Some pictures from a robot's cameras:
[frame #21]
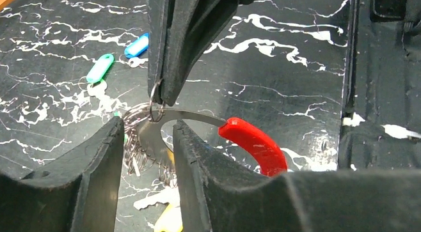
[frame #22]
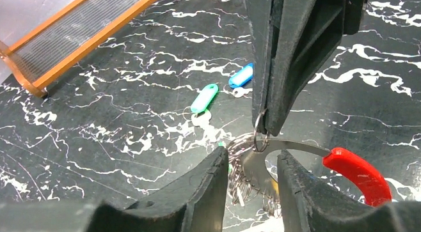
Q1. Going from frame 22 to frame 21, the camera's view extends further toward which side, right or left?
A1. Right

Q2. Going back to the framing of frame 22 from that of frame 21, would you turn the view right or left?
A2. Left

